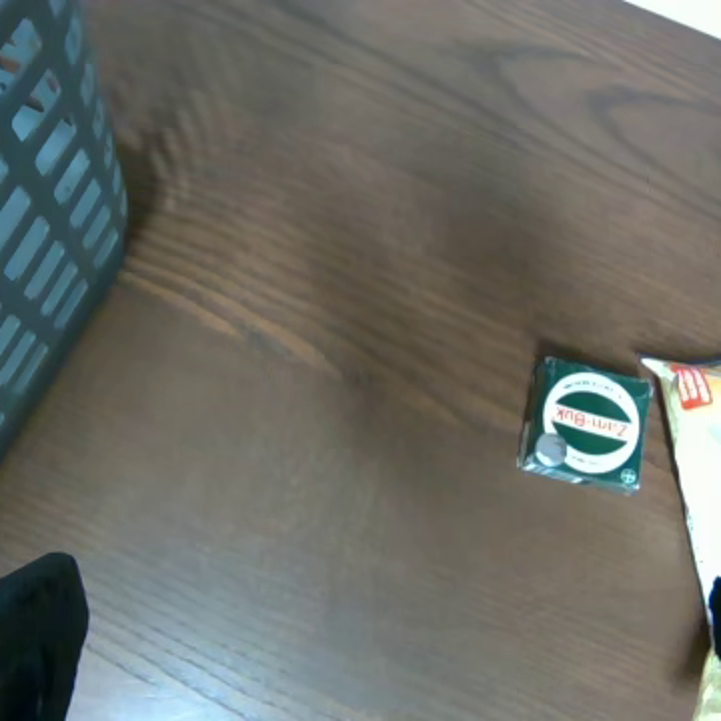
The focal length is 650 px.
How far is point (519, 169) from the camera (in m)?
0.43
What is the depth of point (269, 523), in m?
0.35
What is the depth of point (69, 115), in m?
0.24
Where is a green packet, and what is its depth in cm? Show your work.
Pixel: (585, 407)
Edge pixels: (527, 413), (641, 435)
Size in the image = sqrt((641 - 527)^2 + (435 - 413)^2) = 116 px
Physical size ≈ 6.3 cm
Distance = focal length * physical size / size in the image = 650 * 6.3 / 116 = 35.3 cm
